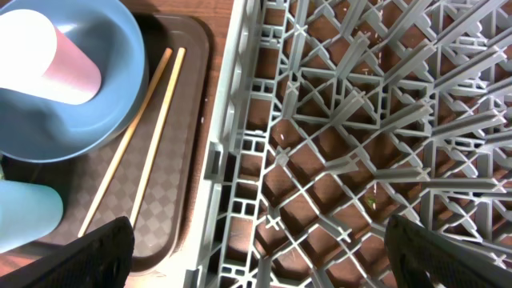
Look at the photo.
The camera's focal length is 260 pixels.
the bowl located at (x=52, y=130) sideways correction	Left: 24.3 centimetres.
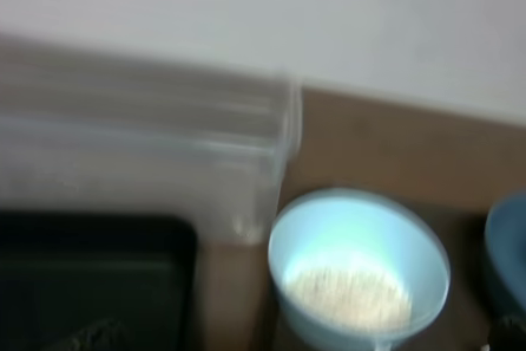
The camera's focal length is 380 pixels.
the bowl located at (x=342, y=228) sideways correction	Right: 2.8 centimetres.
